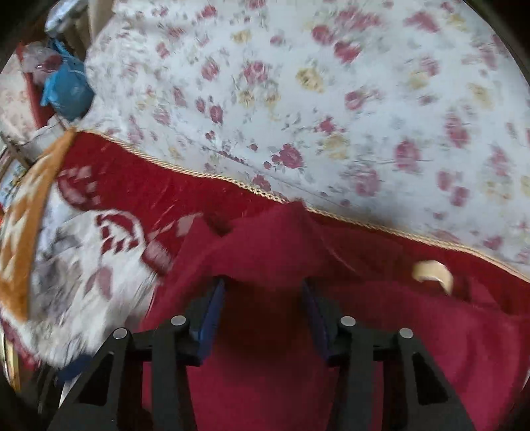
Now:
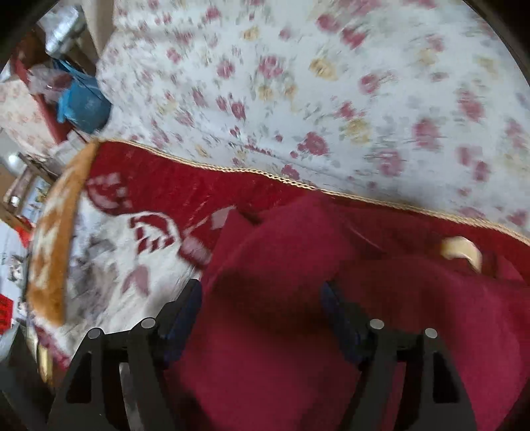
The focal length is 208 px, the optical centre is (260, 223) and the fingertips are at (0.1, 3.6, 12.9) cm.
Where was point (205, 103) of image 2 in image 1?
[184, 103]
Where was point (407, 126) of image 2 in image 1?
[388, 147]
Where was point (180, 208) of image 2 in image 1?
[147, 210]
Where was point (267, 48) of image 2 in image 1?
[255, 53]
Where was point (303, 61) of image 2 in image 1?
[290, 70]
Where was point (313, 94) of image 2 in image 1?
[295, 105]
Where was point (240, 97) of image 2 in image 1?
[220, 101]
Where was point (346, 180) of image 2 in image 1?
[318, 195]
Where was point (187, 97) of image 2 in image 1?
[168, 95]
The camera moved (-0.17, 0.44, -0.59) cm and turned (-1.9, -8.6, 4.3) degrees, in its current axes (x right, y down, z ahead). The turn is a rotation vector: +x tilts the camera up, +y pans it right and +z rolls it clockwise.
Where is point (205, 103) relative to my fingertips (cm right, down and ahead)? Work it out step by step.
Match in image 1: (184, 103)
Lens distortion: too large to triangulate
Depth ≈ 23.0 cm
Right of the camera ≈ -7.1 cm
Down from the camera ≈ -15.5 cm
Offset = (right, down, depth) − fingertips = (-7.1, -15.5, 23.0) − (0.1, 3.6, 12.9) = (-7.2, -19.1, 10.1) cm
Between the fingers? no
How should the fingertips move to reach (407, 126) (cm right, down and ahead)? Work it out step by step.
Match in image 1: (388, 147)
Lens distortion: too large to triangulate
Depth ≈ 13.0 cm
Right of the camera ≈ 12.6 cm
Down from the camera ≈ -8.3 cm
Offset = (right, down, depth) − fingertips = (12.6, -8.3, 13.0) − (0.1, 3.6, 12.9) = (12.5, -11.9, 0.1) cm
Between the fingers? no
